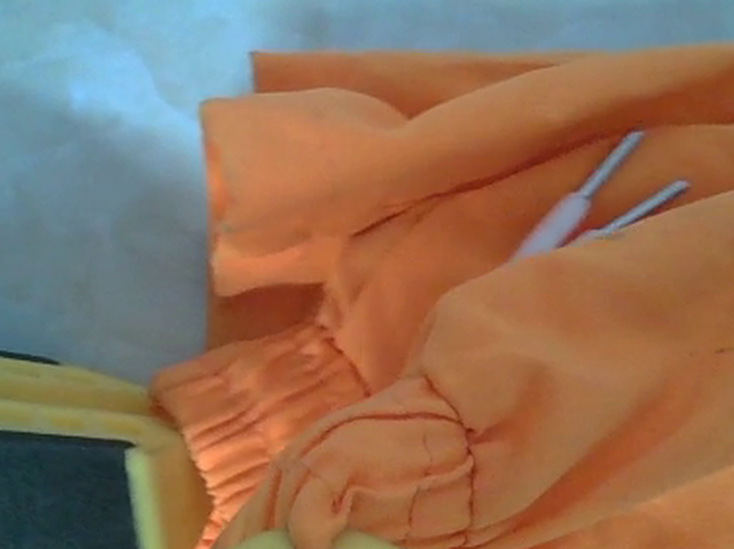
From this vantage point, how far off is the surface at [709, 460] (centimeters)? Format: JSON
Answer:
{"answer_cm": 13.7}
From this vantage point, how far off is the surface at [318, 59] (centimeters)? Format: JSON
Answer:
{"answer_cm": 18.8}
From this vantage point, how far off is the surface at [616, 440] (centimeters)? Format: JSON
Answer:
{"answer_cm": 13.3}
From this vantage point, how far off is the surface at [331, 162] (centimeters)? Format: JSON
Answer:
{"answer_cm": 16.2}
From this vantage point, how far off is the surface at [372, 96] (centimeters)? Format: JSON
Answer:
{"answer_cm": 18.5}
